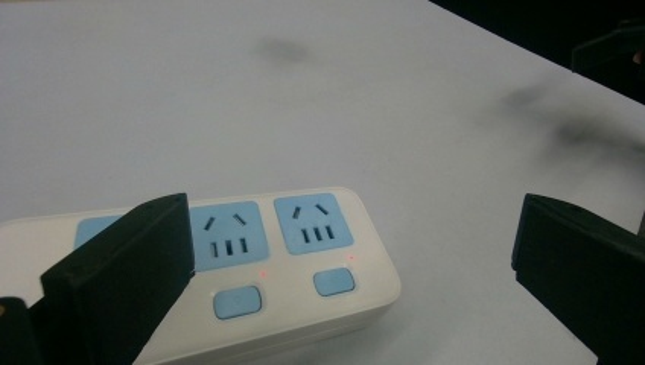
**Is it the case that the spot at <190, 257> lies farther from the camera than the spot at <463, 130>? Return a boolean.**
false

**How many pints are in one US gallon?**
Eight pints

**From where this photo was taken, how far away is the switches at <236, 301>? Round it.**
0.13m

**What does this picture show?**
It shows a white and blue power strip on a pale surface, seen between two black gripper fingers.

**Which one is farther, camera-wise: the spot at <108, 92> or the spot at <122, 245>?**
the spot at <108, 92>

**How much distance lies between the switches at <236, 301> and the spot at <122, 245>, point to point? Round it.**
0.08m

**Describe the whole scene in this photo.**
A white power strip with light blue sockets and matching blue switches lies on a pale, plain surface. Dark gripper fingers reach in from the left and right edges, and the left one covers part of the strip. The surface has some blurry grey smudges or shadows, and the top right corner is dark.

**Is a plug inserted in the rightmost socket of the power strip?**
No, it's empty.

